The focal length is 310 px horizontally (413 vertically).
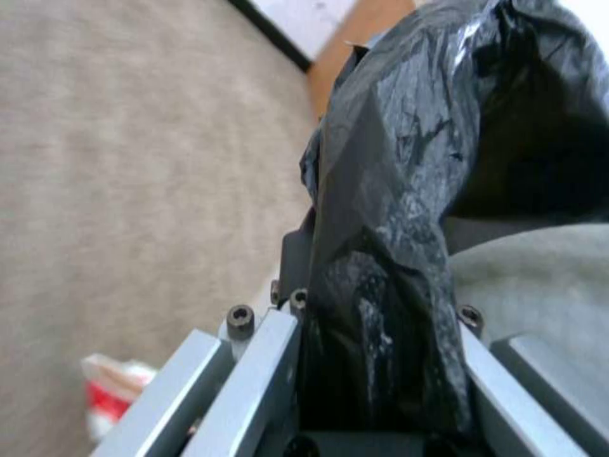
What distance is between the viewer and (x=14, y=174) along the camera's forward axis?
408 mm

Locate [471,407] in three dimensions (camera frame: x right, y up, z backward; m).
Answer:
(0.042, -0.034, -0.077)

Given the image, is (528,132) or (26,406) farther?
(26,406)

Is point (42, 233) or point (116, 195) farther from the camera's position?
point (116, 195)

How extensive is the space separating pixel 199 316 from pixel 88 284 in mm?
166

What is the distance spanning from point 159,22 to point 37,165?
438 millimetres

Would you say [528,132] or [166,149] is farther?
[166,149]

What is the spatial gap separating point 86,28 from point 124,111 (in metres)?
0.15

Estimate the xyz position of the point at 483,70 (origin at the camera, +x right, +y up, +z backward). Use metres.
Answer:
(0.085, 0.056, -0.147)

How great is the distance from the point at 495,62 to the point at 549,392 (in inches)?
4.84

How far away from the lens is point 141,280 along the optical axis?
0.48m

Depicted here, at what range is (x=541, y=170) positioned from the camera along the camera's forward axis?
170mm

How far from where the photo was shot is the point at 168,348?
18.28 inches

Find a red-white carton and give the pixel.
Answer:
(109,394)

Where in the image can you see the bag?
(380, 254)

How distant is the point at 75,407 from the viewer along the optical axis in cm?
36.1

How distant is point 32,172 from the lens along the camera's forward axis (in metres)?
0.42

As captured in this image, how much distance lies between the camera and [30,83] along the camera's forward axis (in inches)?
18.49

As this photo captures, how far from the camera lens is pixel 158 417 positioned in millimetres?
71
